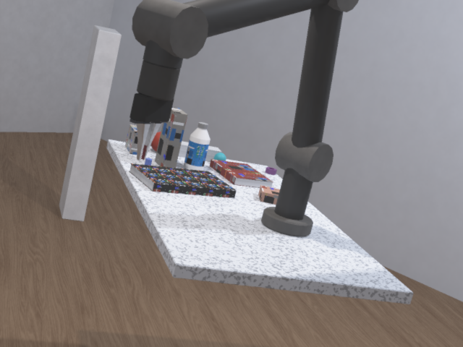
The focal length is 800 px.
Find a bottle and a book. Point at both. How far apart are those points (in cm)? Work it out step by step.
Bottle: at (197, 148), depth ≈ 236.9 cm
Book: at (240, 173), depth ≈ 238.7 cm
Gap in the image plane ≈ 14.8 cm
Depth gap = 238.7 - 236.9 = 1.8 cm
Total distance = √(gap in the image plane² + depth gap²) = √(14.8² + 1.8²) = 14.9 cm
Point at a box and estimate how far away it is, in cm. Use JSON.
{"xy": [132, 139], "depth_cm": 240.3}
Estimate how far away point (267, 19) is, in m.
1.668
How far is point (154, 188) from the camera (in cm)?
205.6
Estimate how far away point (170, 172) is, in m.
2.198
